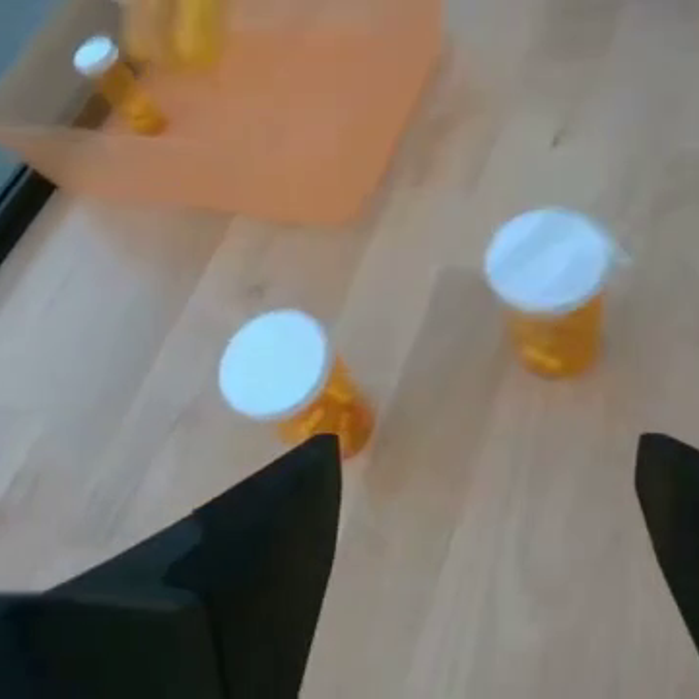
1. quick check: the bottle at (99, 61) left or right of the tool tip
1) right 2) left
2
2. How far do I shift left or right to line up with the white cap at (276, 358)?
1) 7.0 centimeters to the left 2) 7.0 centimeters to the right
1
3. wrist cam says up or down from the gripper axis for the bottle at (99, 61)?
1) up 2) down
1
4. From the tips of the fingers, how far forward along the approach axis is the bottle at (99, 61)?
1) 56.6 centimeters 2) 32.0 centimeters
2
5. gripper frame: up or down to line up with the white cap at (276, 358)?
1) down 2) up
1
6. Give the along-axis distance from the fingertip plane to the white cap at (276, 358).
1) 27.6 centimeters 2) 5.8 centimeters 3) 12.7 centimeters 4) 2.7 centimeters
3
